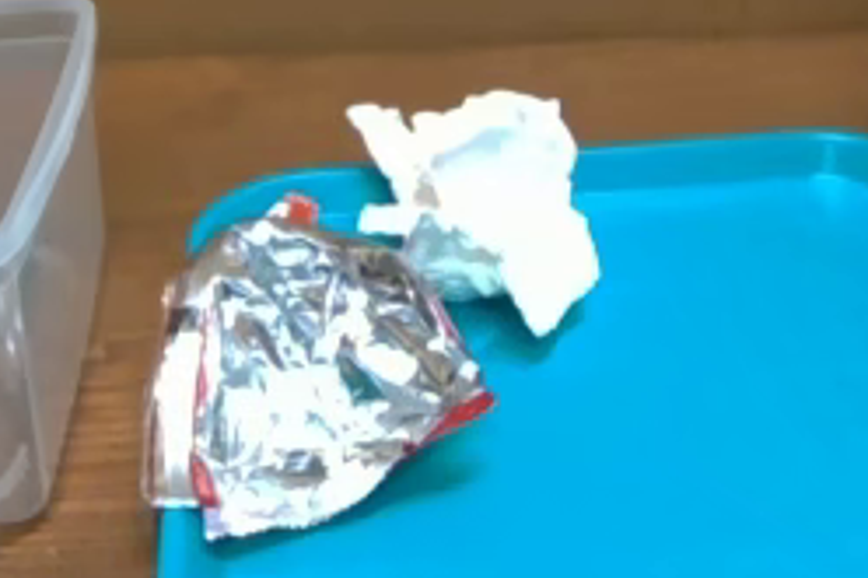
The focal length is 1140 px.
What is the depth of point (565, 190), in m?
0.41
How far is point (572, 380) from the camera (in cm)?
37.1
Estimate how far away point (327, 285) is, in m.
0.33
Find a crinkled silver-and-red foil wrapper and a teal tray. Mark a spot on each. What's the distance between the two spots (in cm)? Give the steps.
Crinkled silver-and-red foil wrapper: pixel (313, 373), depth ≈ 32.1 cm
Teal tray: pixel (834, 404), depth ≈ 35.8 cm
Gap across the image ≈ 16.2 cm
Depth gap = 35.8 - 32.1 = 3.7 cm
Straight-line distance = sqrt(gap across the image^2 + depth gap^2) = sqrt(16.2^2 + 3.7^2) = 16.6 cm
